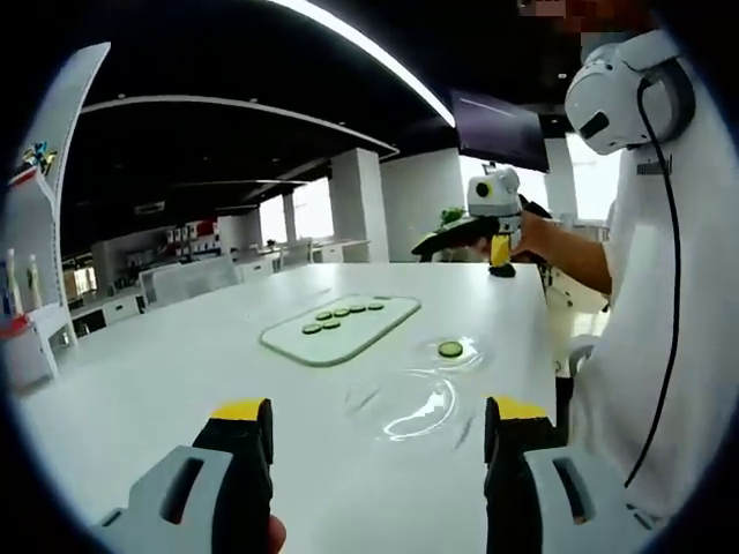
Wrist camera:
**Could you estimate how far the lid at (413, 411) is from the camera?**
roughly 198 mm

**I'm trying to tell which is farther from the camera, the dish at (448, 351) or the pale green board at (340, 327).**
the pale green board

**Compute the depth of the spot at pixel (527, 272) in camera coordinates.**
roughly 647 mm

